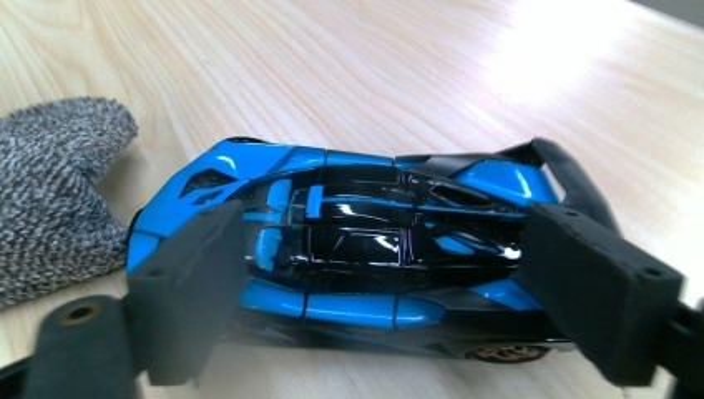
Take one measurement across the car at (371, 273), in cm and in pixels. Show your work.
Actual size ≈ 6.0 cm
Edge pixels: (371, 155), (371, 343)
Apparent size = 343 - 155 = 188 px
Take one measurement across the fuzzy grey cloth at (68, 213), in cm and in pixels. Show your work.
Actual size ≈ 6.3 cm
Edge pixels: (68, 100), (68, 283)
Apparent size = 283 - 100 = 183 px
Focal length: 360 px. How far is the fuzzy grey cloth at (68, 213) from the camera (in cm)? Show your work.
Depth = focal length * actual size / apparent size = 360 * 6.3 / 183 = 12.4 cm
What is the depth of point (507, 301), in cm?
9.1
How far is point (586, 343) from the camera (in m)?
0.07
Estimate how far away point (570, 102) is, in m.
0.19
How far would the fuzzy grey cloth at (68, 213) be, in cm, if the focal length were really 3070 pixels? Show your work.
Depth = focal length * actual size / apparent size = 3070 * 6.3 / 183 = 105.7 cm
